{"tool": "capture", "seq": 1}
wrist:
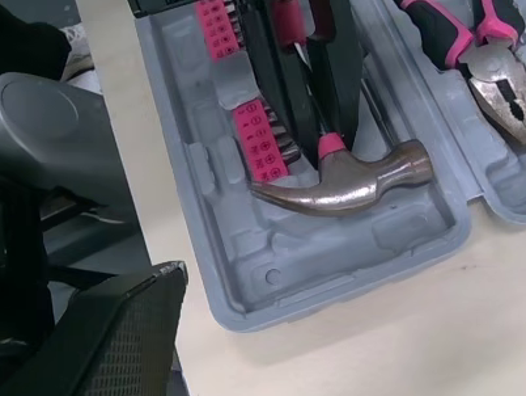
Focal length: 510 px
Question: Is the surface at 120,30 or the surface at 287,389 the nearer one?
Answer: The surface at 287,389

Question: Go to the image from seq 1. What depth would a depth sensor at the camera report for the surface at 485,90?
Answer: 9.2 inches

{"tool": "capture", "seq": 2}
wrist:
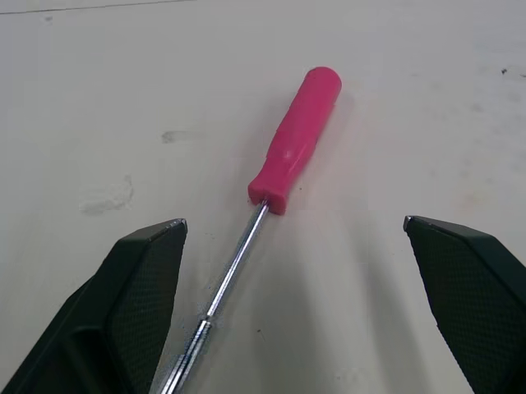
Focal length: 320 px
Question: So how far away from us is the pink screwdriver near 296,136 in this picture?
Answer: 6.0 inches

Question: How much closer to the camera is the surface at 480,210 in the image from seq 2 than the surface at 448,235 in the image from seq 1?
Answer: 2.6 inches

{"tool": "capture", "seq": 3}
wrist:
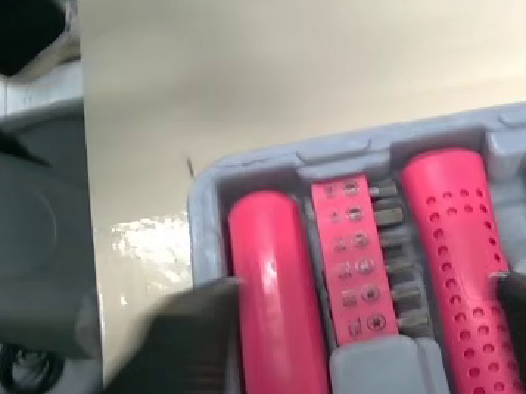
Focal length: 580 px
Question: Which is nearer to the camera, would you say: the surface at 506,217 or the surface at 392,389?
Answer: The surface at 392,389

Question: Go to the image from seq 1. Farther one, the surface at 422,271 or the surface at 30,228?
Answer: The surface at 30,228

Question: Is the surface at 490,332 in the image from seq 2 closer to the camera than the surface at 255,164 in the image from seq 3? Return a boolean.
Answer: True

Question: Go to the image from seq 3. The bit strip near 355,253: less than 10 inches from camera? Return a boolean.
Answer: True

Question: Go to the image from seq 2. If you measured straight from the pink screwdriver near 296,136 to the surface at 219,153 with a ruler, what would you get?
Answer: 1.8 inches

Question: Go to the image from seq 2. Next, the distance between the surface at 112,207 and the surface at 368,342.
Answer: 5.0 inches

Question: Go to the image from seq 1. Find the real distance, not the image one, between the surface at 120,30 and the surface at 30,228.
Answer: 5.8 inches

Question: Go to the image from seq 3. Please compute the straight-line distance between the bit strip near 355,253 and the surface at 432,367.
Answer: 1.5 inches

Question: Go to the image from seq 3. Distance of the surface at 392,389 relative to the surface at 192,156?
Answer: 4.0 inches

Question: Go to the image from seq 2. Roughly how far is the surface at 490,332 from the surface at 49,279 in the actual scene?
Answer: 6.1 inches

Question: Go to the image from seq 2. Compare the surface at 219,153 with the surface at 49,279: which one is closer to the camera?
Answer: The surface at 49,279

